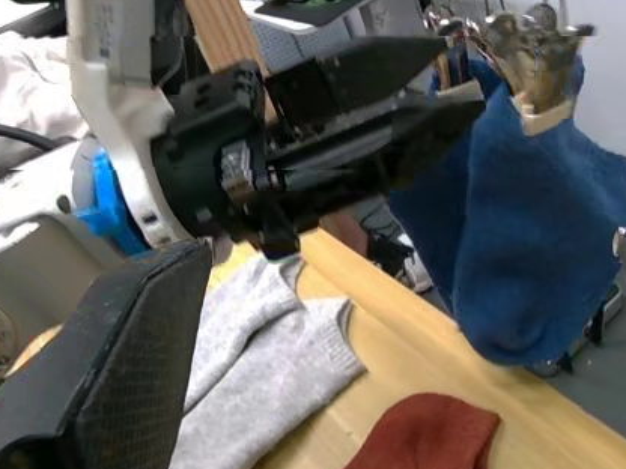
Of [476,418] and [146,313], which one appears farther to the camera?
[476,418]

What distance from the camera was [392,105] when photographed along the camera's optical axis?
20.0cm

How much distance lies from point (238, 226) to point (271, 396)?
201mm

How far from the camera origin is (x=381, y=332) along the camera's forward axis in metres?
0.407

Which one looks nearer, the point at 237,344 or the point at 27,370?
the point at 27,370

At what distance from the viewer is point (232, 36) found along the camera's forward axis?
0.437m

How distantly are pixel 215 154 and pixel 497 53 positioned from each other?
0.110m

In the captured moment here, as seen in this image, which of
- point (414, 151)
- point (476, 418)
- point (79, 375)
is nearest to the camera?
point (79, 375)

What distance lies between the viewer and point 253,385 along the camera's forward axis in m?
0.402

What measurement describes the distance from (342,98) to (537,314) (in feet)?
0.544

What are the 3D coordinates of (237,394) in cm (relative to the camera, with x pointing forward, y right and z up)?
(40.2, -4.9, -10.5)

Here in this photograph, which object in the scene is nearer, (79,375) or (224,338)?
(79,375)

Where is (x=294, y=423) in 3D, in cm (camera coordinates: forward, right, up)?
(37.1, -1.1, -11.5)

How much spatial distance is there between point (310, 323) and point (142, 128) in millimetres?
248

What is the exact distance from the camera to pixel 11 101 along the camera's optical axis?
3.219 feet

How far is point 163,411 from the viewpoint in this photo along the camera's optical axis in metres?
0.085

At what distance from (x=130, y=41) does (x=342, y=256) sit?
0.314 m

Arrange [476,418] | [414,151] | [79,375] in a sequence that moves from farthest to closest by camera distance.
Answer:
[476,418]
[414,151]
[79,375]

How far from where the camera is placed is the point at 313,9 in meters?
1.046

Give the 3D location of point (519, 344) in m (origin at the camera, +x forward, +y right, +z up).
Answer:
(0.316, 0.113, -0.060)

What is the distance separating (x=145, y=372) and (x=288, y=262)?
1.339 ft

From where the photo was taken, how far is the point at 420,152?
0.665 ft

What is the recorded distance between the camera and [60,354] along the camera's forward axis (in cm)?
7.1
